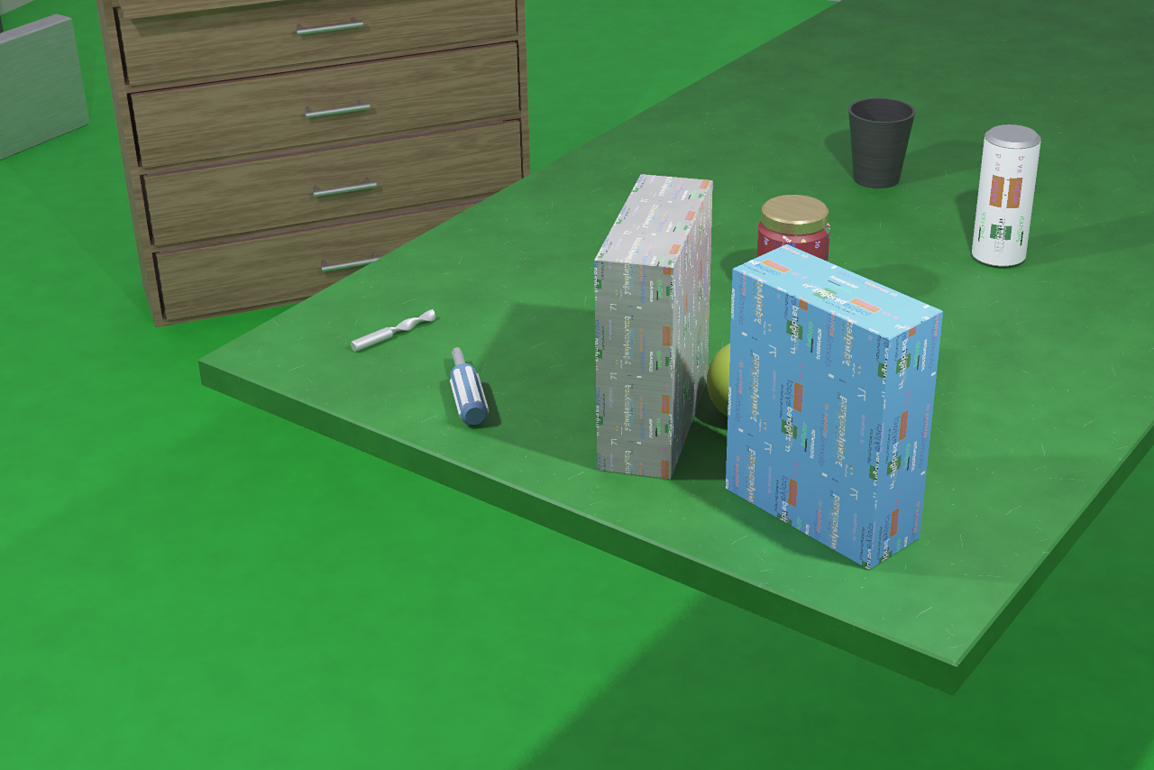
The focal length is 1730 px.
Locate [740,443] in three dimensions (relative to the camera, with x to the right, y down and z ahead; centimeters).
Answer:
(12.8, 4.6, 135.4)

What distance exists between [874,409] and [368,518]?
58.83 inches

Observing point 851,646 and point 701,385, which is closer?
point 851,646

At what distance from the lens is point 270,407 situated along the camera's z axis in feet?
5.090

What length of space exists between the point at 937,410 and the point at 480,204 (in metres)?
0.603

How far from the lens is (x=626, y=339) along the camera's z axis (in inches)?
52.95

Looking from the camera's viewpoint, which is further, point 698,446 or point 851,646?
point 698,446

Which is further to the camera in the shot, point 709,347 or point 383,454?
point 709,347

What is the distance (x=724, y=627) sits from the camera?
2.376m

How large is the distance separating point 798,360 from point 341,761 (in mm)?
1116

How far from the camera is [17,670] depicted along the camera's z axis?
2.322 metres

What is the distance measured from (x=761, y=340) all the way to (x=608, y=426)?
0.539 ft

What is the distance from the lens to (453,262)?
174.5 cm

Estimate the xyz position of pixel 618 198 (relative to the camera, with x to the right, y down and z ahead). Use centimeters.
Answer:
(4.5, -20.2, 187.1)

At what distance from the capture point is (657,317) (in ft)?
4.357

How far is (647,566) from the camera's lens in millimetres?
1344

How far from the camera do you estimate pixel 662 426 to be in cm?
137.8
